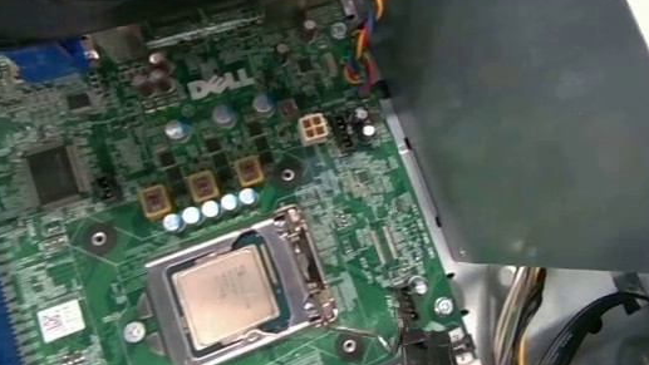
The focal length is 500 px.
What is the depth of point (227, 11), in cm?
21.7
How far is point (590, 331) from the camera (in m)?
0.240
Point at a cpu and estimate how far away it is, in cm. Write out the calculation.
Pixel: (226, 295)
Edge pixels: (183, 312), (269, 281)
Span in the image = √((269 − 183)² + (312 − 281)²) = 91 px
Physical span ≈ 3.3 cm
Depth = focal length × physical span ÷ span in the image = 500 × 3.3 ÷ 91 = 18.1 cm
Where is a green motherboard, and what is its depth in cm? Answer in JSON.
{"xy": [109, 159], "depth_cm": 19.4}
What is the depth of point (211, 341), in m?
0.186
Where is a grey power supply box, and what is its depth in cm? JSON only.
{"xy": [560, 48], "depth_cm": 11.5}
